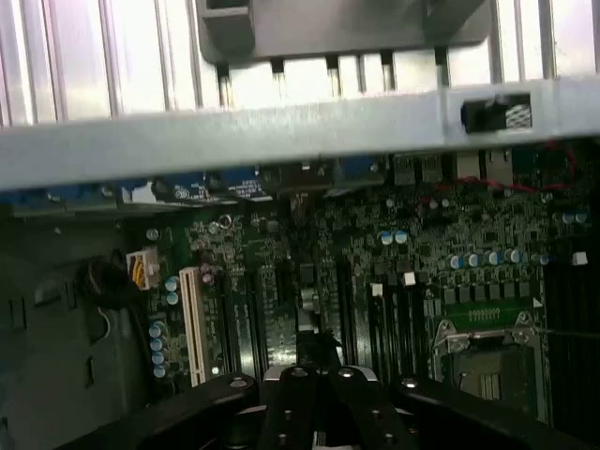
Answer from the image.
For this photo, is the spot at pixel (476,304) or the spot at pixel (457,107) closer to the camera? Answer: The spot at pixel (457,107).
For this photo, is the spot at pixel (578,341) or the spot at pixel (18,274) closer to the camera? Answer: The spot at pixel (18,274).
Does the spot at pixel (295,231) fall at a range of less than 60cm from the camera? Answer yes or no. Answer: Yes.
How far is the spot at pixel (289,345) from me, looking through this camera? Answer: 25cm.
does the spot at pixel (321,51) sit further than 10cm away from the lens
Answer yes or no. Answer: Yes.
